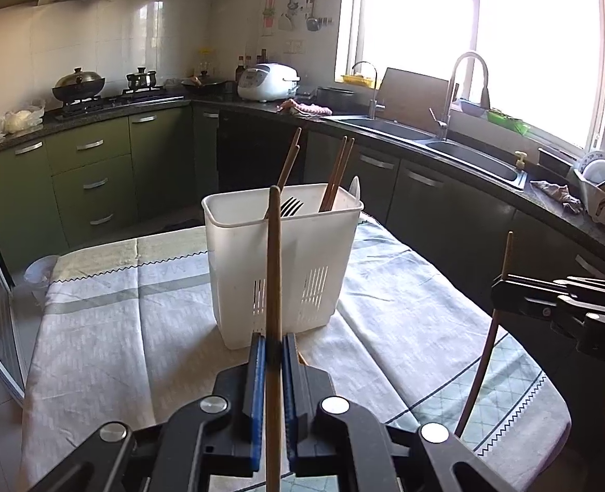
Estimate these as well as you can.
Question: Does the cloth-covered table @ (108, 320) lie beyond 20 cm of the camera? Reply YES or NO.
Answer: YES

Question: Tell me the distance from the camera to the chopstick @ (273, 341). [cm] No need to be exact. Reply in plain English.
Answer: It's roughly 11 cm from the lens.

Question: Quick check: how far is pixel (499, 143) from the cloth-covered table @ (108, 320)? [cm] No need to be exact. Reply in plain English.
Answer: ~150 cm

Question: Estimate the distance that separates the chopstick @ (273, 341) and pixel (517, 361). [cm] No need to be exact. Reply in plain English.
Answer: I'd say 40 cm.

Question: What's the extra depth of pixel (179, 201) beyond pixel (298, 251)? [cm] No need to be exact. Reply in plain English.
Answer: by 161 cm

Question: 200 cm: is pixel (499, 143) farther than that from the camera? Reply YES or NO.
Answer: NO

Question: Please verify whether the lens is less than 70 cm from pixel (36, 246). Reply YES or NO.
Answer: NO

